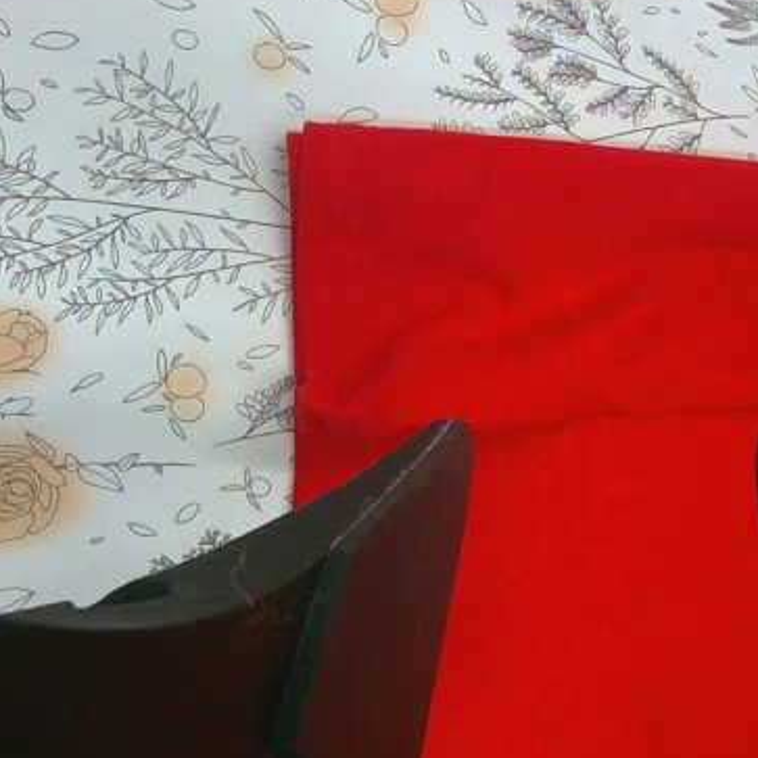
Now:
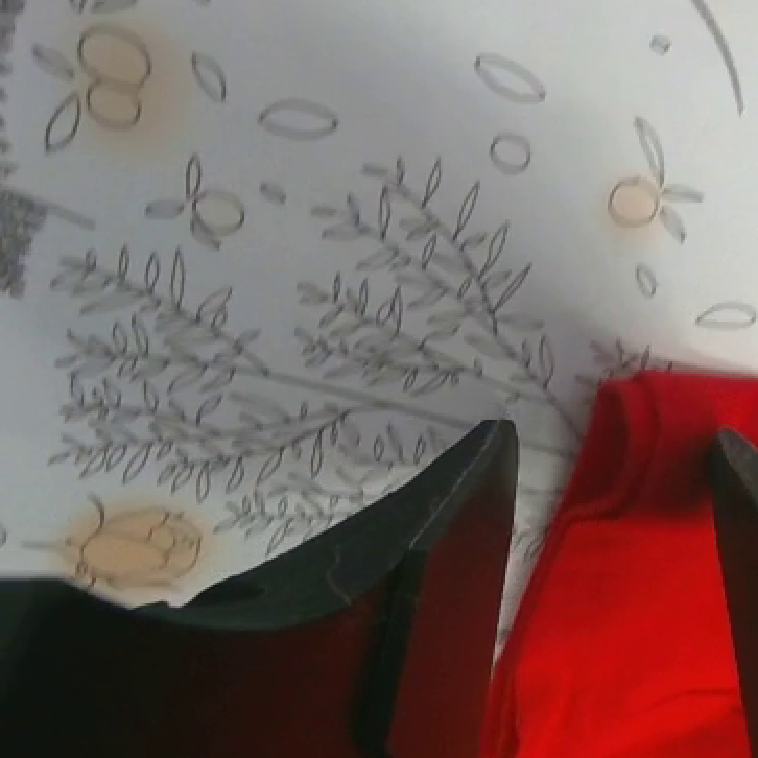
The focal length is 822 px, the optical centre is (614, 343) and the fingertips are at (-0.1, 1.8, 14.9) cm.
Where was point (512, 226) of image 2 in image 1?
[200, 81]
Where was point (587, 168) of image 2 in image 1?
[234, 41]
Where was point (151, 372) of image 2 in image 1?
out of view
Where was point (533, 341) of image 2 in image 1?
[236, 151]
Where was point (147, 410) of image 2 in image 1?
out of view
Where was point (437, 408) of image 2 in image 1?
[187, 206]
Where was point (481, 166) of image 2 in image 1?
[170, 50]
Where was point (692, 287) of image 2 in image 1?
[327, 100]
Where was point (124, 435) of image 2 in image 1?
out of view
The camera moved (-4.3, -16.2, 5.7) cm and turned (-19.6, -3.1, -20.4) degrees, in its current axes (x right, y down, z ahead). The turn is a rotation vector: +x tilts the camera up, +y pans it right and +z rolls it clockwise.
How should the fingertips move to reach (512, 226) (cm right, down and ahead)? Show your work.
Match in image 1: (200, 81)
Lens distortion: small
Without the rotation = (200, 81) rotated by (19.6, 3.1, 20.4) degrees = (362, -426)
Disparity in y = -426 - 226 = -652 px
Pixels from centre = -426 - 343 = -769 px
Depth = (focal length * move down - pixels from centre * move ahead) / disparity = (822 * (-16.2) - (-769) * 5.7) / (-652) = (-13316.4 - (-4383.3)) / (-652) = -8933.1 / (-652) = 13.7 cm
Right of the camera = (x - centre x) * depth / focal length = (512 - 614) * 13.7 / 822 = -1.7 cm
Down from the camera = (y - centre y) * depth / focal length = (226 - 343) * 13.7 / 822 = -1.9 cm
Offset = (right, down, depth) - fingertips = (-1.7, -1.9, 13.7) - (-0.1, 1.8, 14.9) = (-1.6, -3.7, -1.2) cm
Would the fingertips close on that exact spot? no
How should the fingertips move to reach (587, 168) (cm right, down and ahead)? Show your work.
Match in image 1: (234, 41)
Lens distortion: small
Without the rotation = (234, 41) rotated by (19.6, 3.1, 20.4) degrees = (413, -470)
Disparity in y = -470 - 168 = -638 px
Pixels from centre = -470 - 343 = -813 px
Depth = (focal length * move down - pixels from centre * move ahead) / disparity = (822 * (-16.2) - (-813) * 5.7) / (-638) = (-13316.4 - (-4634.1)) / (-638) = -8682.3 / (-638) = 13.6 cm
Right of the camera = (x - centre x) * depth / focal length = (587 - 614) * 13.6 / 822 = -0.4 cm
Down from the camera = (y - centre y) * depth / focal length = (168 - 343) * 13.6 / 822 = -2.9 cm
Offset = (right, down, depth) - fingertips = (-0.4, -2.9, 13.6) - (-0.1, 1.8, 14.9) = (-0.3, -4.7, -1.3) cm
Would the fingertips close on that exact spot? no
